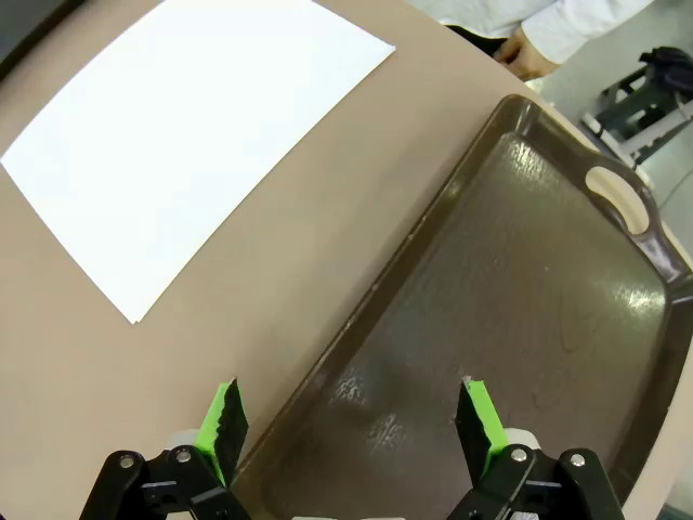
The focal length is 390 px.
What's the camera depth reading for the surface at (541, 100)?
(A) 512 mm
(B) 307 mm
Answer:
(B)
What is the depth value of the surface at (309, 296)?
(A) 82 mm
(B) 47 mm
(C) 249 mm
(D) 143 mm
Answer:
(C)
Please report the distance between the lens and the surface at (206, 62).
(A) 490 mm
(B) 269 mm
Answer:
(B)
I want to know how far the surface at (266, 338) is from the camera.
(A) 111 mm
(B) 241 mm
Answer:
(B)
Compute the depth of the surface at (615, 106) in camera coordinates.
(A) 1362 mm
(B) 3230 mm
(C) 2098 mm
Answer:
(A)
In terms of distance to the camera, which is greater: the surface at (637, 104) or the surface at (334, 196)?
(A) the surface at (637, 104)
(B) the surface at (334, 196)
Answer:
(A)
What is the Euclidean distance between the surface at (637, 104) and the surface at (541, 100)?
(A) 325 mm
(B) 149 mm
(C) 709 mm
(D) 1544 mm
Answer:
(D)
